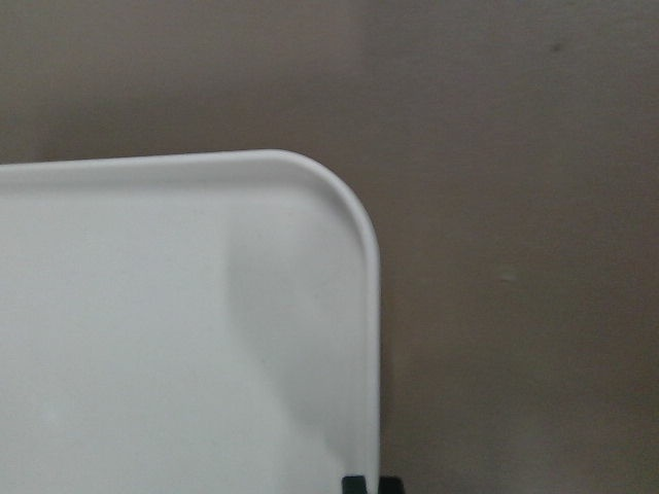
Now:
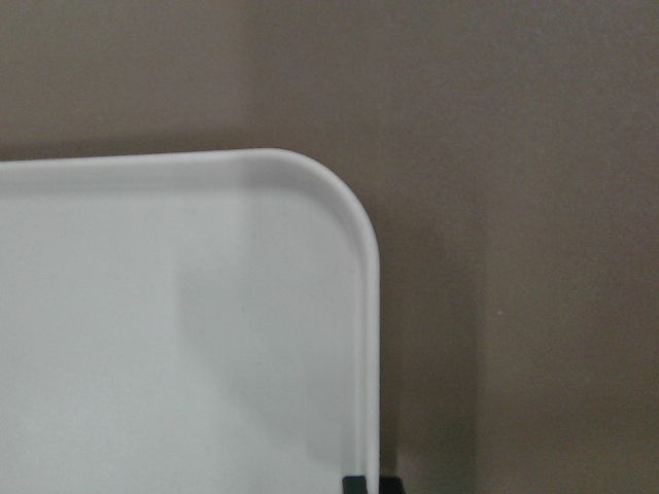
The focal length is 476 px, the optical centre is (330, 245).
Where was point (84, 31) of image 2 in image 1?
out of view
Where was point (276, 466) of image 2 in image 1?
out of view
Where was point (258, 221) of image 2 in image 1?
out of view
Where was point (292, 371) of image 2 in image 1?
out of view
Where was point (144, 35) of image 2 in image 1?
out of view
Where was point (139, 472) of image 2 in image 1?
out of view
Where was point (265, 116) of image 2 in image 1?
out of view
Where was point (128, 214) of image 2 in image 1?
out of view
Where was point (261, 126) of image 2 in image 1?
out of view
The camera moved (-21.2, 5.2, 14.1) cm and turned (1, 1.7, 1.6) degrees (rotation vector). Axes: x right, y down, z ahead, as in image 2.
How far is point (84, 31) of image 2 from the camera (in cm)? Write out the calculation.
In image 1: out of view, so can't triangulate
Depth by eye: about 18.5 cm
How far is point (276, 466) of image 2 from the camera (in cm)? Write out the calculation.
In image 1: out of view, so can't triangulate
Depth by eye: about 16.6 cm
